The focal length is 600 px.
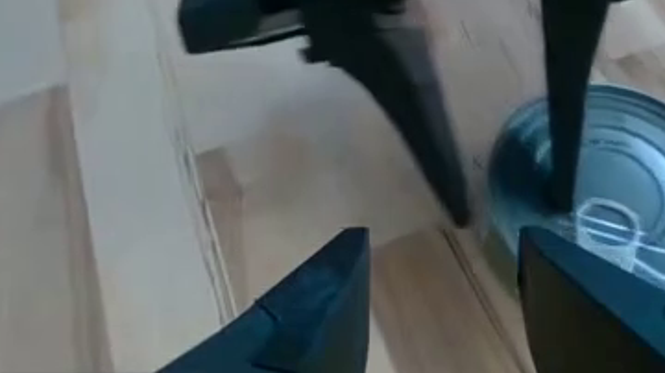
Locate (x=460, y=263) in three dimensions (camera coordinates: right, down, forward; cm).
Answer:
(4.8, 2.8, 21.9)

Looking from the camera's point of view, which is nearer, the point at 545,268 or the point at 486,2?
the point at 545,268

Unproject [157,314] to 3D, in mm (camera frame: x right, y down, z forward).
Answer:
(-60, 45, 221)

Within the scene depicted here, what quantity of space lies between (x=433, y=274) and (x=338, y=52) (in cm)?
8.9

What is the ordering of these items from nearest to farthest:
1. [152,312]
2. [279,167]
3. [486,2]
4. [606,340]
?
[606,340]
[152,312]
[279,167]
[486,2]

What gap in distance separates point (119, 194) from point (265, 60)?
0.083 m

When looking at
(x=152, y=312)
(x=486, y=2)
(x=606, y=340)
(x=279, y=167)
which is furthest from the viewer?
(x=486, y=2)

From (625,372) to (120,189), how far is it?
21.4 centimetres

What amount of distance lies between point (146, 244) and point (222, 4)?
3.84 inches

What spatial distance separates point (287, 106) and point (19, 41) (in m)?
0.131

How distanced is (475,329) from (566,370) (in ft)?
0.425

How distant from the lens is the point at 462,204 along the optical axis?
202mm

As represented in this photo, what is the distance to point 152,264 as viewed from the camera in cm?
23.0

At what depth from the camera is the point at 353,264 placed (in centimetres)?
8.8

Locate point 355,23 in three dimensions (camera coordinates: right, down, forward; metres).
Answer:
(0.007, -0.049, 0.176)

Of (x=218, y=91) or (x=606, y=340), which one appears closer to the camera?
(x=606, y=340)

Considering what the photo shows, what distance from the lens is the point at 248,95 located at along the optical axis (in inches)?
10.28

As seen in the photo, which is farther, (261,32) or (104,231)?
(104,231)

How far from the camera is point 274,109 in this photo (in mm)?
257

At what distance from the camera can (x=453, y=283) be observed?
21.6cm

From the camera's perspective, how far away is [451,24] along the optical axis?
27.1 cm

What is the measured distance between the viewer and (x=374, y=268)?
0.727ft

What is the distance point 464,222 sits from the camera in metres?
0.205
